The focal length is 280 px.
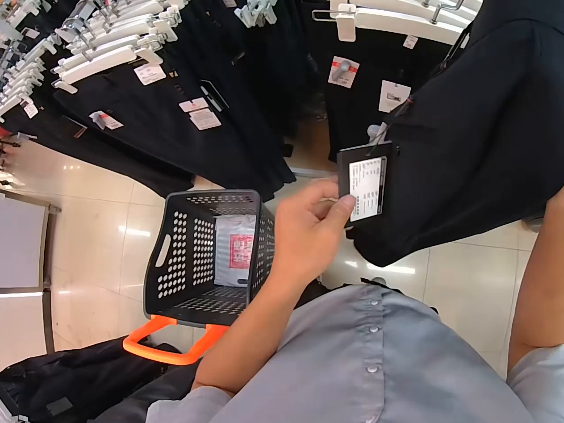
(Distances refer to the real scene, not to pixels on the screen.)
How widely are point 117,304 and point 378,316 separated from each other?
72.65 inches

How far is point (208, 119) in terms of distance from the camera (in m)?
0.567

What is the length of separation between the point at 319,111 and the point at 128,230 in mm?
1375

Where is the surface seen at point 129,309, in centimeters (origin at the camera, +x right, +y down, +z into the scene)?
(-103.7, 64.3, 155.9)

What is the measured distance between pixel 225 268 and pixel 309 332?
1.034 meters

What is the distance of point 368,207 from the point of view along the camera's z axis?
0.294 metres

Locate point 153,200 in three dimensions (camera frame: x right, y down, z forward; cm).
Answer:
(-81.2, -7.9, 160.1)

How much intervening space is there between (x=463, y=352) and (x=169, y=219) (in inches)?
39.17

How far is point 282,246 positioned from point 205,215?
3.549 feet

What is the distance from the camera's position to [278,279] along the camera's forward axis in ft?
0.883

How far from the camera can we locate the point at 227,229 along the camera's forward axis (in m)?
1.385

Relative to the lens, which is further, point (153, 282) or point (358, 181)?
point (153, 282)

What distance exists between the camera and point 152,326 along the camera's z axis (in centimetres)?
70.0

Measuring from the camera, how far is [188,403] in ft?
0.832

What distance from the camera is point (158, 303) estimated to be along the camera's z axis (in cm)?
86.7

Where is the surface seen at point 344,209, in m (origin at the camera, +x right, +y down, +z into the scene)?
(0.062, -0.002, 0.269)

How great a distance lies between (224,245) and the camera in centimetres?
137.4

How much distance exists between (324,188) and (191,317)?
0.771m

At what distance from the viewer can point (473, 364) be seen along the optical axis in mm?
199
